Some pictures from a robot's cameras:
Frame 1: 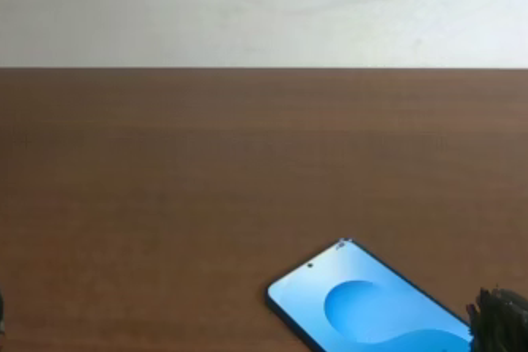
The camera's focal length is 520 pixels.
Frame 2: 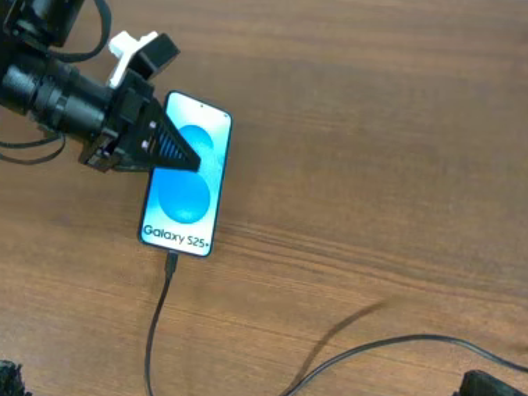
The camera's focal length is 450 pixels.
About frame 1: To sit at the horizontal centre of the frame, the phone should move left.
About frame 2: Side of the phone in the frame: left.
